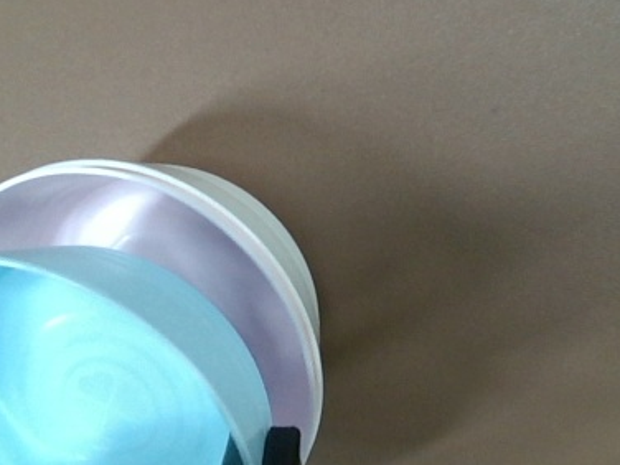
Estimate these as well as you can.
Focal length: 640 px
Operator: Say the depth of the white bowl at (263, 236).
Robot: around 7.6in
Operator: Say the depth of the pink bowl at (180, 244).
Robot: around 8.1in
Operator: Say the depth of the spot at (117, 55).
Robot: around 8.2in
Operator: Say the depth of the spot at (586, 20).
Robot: around 7.0in
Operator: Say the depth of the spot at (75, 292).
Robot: around 6.6in
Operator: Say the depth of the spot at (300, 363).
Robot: around 8.0in
